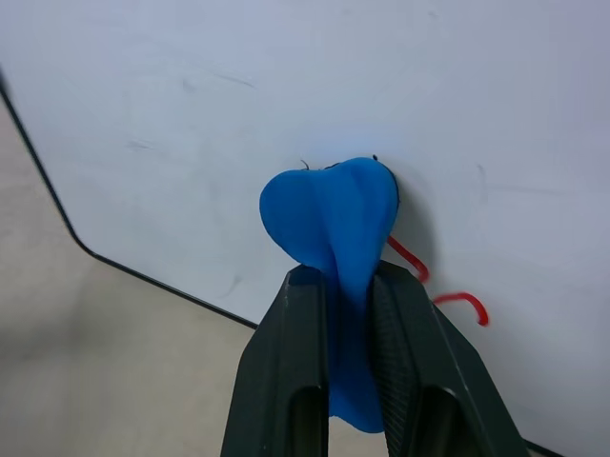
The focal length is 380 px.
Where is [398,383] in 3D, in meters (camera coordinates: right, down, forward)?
(0.017, 0.027, 0.066)

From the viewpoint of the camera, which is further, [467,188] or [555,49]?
[467,188]

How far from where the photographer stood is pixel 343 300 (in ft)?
0.296

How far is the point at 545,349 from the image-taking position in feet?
0.360

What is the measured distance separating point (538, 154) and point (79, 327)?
194 millimetres

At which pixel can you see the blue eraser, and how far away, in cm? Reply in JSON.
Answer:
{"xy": [328, 213], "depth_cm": 9.0}

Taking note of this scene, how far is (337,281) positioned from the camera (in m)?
0.091

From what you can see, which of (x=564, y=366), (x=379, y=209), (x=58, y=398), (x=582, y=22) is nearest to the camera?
(x=582, y=22)

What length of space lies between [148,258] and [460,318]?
0.441ft

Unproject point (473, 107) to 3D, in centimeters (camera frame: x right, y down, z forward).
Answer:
(3.6, -2.5, 7.8)

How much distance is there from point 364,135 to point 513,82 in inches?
1.30

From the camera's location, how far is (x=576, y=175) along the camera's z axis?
7.8 cm

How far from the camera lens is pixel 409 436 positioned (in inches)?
2.49

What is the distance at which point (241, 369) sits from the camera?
6.7cm

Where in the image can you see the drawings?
[415, 265]

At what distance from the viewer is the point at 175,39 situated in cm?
9.7

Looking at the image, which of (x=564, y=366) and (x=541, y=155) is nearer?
(x=541, y=155)

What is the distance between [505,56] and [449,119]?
1.6 cm

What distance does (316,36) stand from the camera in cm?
8.2
